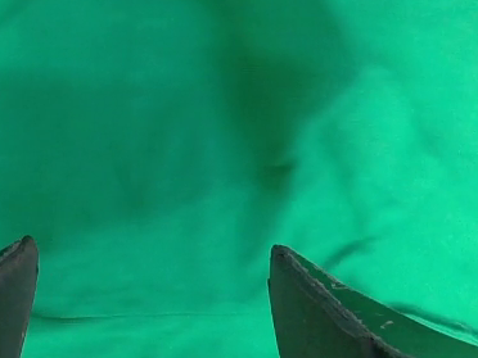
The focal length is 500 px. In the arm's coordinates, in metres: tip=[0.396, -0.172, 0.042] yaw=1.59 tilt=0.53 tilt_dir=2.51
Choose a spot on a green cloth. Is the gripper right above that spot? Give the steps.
Green cloth: pixel (163, 81)
Spot straight below the gripper: (126, 207)
Gap right in the picture ≈ 0.013 m
Gap up in the picture ≈ 0.043 m
Picture right, in the arm's axes = (cos(yaw), sin(yaw)) = (cos(1.59), sin(1.59)) = (-0.019, 1.000)
Picture up, in the arm's axes = (-sin(yaw), cos(yaw)) = (-1.000, -0.019)
Move = gap right * picture right + gap up * picture up = 0.013 * (-0.019, 1.000) + 0.043 * (-1.000, -0.019) = (-0.043, 0.012) m
New position = tip + move = (0.396, -0.172) + (-0.043, 0.012) = (0.353, -0.160) m
Length of the move = sqrt((-0.043)^2 + 0.012^2) = 0.045 m
Lined up (within 0.02 m)? 0.045 >= 0.02, so no
